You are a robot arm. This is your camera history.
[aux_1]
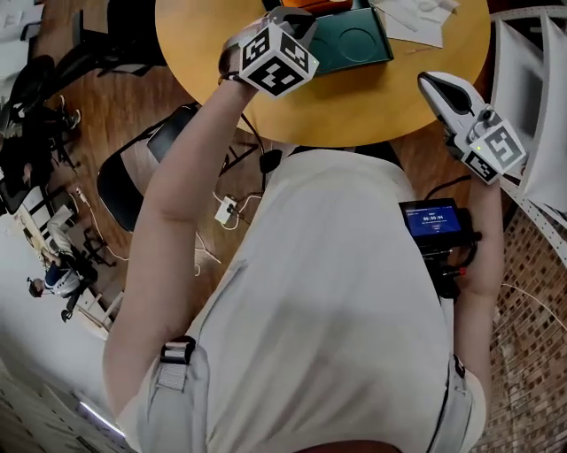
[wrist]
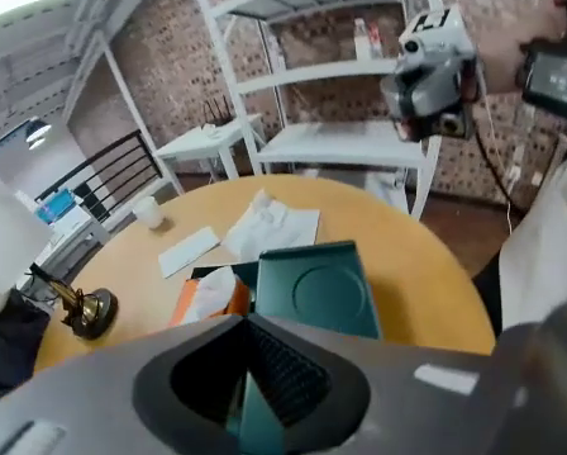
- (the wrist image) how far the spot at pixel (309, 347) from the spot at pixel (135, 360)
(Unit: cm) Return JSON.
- {"result_cm": 6.3}
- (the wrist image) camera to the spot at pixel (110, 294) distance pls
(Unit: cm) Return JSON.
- {"result_cm": 26.3}
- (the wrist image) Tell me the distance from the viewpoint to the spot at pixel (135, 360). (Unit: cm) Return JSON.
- {"result_cm": 4.3}
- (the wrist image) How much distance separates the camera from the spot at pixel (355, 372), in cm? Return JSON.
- {"result_cm": 5.2}
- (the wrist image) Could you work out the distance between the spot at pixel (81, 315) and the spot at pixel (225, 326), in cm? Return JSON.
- {"result_cm": 37.9}
